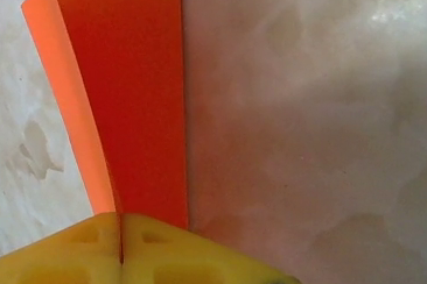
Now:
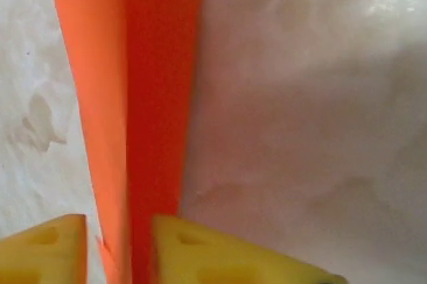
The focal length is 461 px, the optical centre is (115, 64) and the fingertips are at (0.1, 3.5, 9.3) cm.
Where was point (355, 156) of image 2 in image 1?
[360, 190]
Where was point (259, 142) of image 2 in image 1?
[257, 174]
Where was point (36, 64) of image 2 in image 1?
[29, 90]
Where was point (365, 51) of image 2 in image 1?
[364, 76]
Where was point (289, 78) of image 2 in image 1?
[285, 105]
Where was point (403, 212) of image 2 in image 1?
[417, 253]
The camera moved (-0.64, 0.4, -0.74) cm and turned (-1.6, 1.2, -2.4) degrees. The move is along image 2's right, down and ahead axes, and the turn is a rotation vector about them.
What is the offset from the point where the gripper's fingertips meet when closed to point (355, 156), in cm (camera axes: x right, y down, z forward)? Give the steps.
Same point in image 1: (360, 190)
Lens distortion: small
Without the rotation = (360, 190) rotated by (1.6, -1.2, 2.4) degrees = (341, 185)
Disparity in y = 185 − 156 = 29 px
Pixels from centre = 185 − 64 = 121 px
Depth = (focal length × move down − pixels from centre × move ahead) ÷ disparity = (461 × 0.4 − 121 × (-0.74)) ÷ 29 = (184.4 − (-89.54)) ÷ 29 = 273.94 ÷ 29 = 9.4 cm
Right of the camera = (x − centre x) × depth ÷ focal length = (355 − 115) × 9.4 ÷ 461 = 4.9 cm
Down from the camera = (y − centre y) × depth ÷ focal length = (156 − 64) × 9.4 ÷ 461 = 1.9 cm
Offset = (right, down, depth) − fingertips = (4.9, 1.9, 9.4) − (0.1, 3.5, 9.3) = (4.8, -1.6, 0.1) cm
Is that point where the fingertips would close? maybe
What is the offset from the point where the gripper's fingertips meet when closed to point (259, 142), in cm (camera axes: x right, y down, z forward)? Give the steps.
Same point in image 1: (257, 174)
Lens distortion: small
Without the rotation = (257, 174) rotated by (1.6, -1.2, 2.4) degrees = (241, 165)
Disparity in y = 165 − 142 = 23 px
Pixels from centre = 165 − 64 = 101 px
Depth = (focal length × move down − pixels from centre × move ahead) ÷ disparity = (461 × 0.4 − 101 × (-0.74)) ÷ 23 = (184.4 − (-74.74)) ÷ 23 = 259.14 ÷ 23 = 11.3 cm
Right of the camera = (x − centre x) × depth ÷ focal length = (259 − 115) × 11.3 ÷ 461 = 3.5 cm
Down from the camera = (y − centre y) × depth ÷ focal length = (142 − 64) × 11.3 ÷ 461 = 1.9 cm
Offset = (right, down, depth) − fingertips = (3.5, 1.9, 11.3) − (0.1, 3.5, 9.3) = (3.4, -1.6, 2.0) cm
Is that point where the fingertips would close? no
